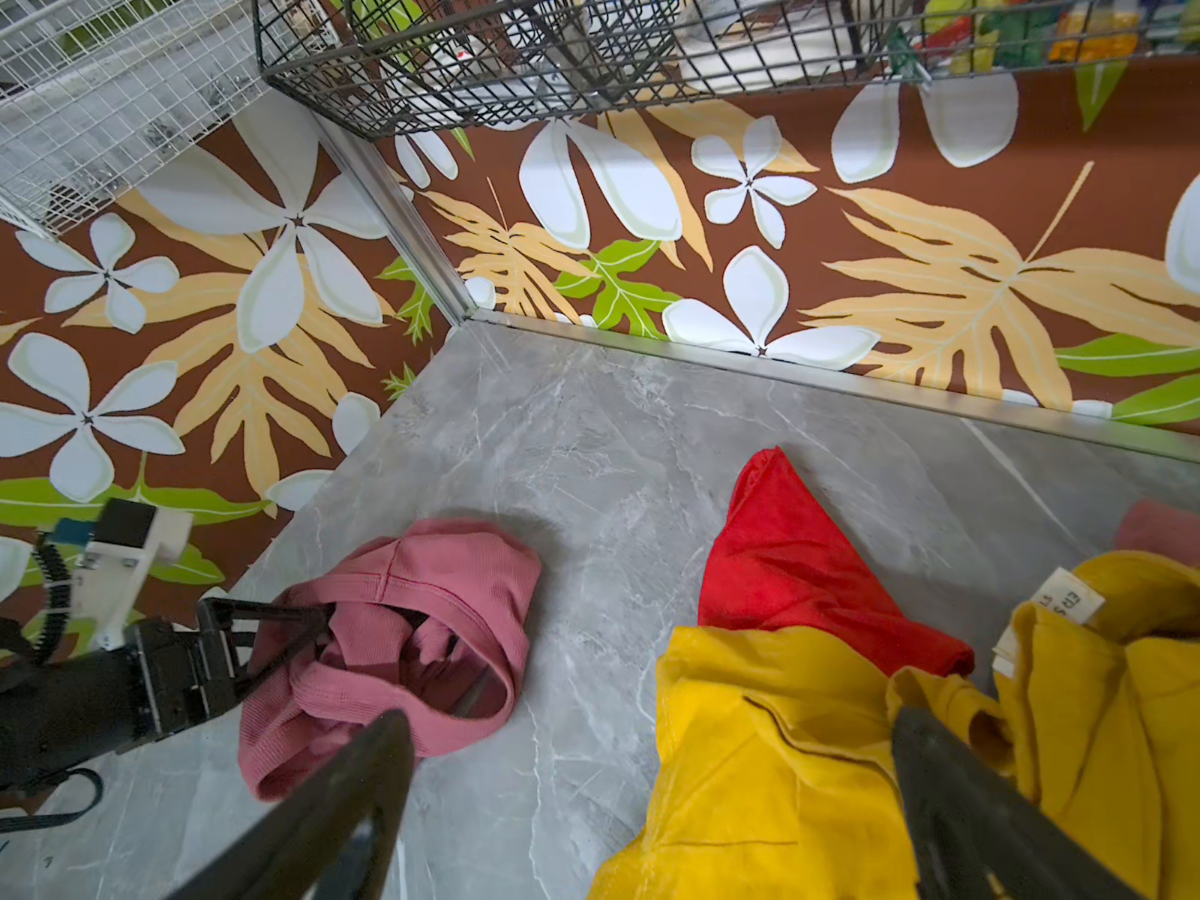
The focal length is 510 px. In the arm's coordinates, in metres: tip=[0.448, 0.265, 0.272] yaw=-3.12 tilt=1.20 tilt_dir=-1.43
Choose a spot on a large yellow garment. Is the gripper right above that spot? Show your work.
Large yellow garment: pixel (1176, 729)
Where the gripper would land: (757, 829)
Error right in the image ≈ 0.137 m
Error up in the image ≈ 0.014 m
Image right, in the arm's axes = (cos(yaw), sin(yaw)) = (cos(-3.12), sin(-3.12)) = (-1.000, -0.022)
Image up, in the arm's axes = (-sin(yaw), cos(yaw)) = (0.022, -1.000)
Move = error right × image right + error up × image up = 0.137 × (-1.000, -0.022) + 0.014 × (0.022, -1.000) = (-0.137, -0.017) m
New position = tip + move = (0.448, 0.265) + (-0.137, -0.017) = (0.311, 0.248) m
Distance to move = √((-0.137)² + (-0.017)²) = 0.138 m
Lined up (within 0.02 m)? 0.138 ≥ 0.02, so no
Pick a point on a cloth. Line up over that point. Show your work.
Cloth: pixel (456, 573)
Where the gripper would land: (757, 829)
Error right in the image ≈ -0.218 m
Error up in the image ≈ 0.169 m
Image right, in the arm's axes = (cos(yaw), sin(yaw)) = (cos(-3.12), sin(-3.12)) = (-1.000, -0.022)
Image up, in the arm's axes = (-sin(yaw), cos(yaw)) = (0.022, -1.000)
Move = error right × image right + error up × image up = -0.218 × (-1.000, -0.022) + 0.169 × (0.022, -1.000) = (0.222, -0.164) m
New position = tip + move = (0.448, 0.265) + (0.222, -0.164) = (0.670, 0.101) m
Distance to move = √(0.222² + (-0.164)²) = 0.276 m
Lined up before moving (within 0.02 m)? 0.276 ≥ 0.02, so no
